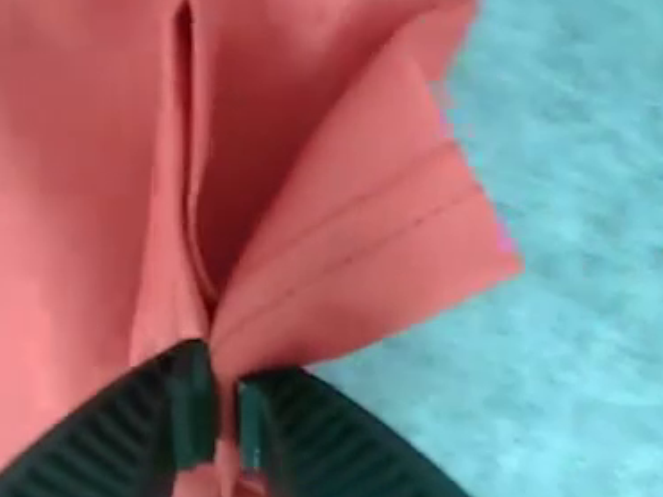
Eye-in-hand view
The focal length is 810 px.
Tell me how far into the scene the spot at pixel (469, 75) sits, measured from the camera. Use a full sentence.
The camera is separated from the spot at pixel (469, 75) by 0.153 meters.
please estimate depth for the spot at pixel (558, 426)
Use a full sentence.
The camera depth at the spot at pixel (558, 426) is 0.172 meters.
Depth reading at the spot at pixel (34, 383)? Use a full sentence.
The spot at pixel (34, 383) has a depth from the camera of 0.164 meters.
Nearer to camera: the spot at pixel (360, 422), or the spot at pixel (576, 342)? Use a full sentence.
Depth-wise, of the spot at pixel (360, 422) and the spot at pixel (576, 342), the nearer is the spot at pixel (360, 422).
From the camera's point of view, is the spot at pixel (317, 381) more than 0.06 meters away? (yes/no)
Yes
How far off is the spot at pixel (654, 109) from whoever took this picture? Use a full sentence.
The spot at pixel (654, 109) sits 0.156 meters from the camera.
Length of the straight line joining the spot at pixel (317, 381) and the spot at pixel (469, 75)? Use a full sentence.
The segment joining the spot at pixel (317, 381) and the spot at pixel (469, 75) has a length of 0.066 meters.
